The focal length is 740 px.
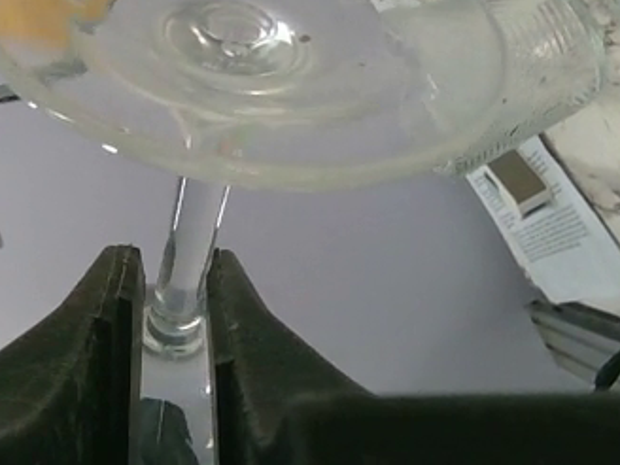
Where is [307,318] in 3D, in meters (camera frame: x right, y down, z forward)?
(-0.005, 0.087, 0.780)

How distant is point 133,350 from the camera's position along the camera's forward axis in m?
0.113

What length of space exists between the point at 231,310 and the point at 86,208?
0.692m

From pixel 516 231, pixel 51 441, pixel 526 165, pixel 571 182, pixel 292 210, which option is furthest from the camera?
pixel 292 210

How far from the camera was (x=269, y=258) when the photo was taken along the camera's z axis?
2.541 feet

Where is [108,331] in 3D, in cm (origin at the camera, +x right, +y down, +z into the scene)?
(-2.7, 1.3, 9.6)

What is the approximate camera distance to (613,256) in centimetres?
51.8

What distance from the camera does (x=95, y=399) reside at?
8.2cm

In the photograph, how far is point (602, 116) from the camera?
1.402 feet

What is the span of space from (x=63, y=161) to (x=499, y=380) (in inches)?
19.84

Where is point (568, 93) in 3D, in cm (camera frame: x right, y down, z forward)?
(10.0, -5.5, 30.2)

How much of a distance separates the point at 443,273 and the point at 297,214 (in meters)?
0.159

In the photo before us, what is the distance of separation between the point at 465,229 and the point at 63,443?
744 millimetres

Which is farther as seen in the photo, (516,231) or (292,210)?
(292,210)

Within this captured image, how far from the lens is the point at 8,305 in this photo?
0.757 meters

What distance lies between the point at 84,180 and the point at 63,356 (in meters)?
0.706

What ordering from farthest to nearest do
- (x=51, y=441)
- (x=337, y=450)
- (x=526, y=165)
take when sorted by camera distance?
(x=526, y=165), (x=51, y=441), (x=337, y=450)

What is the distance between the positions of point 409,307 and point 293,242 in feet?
0.440

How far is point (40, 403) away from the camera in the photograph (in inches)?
2.81

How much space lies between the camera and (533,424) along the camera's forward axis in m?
0.034

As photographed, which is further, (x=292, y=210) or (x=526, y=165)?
(x=292, y=210)

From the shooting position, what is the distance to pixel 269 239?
2.539 feet

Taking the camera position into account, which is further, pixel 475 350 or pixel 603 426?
pixel 475 350
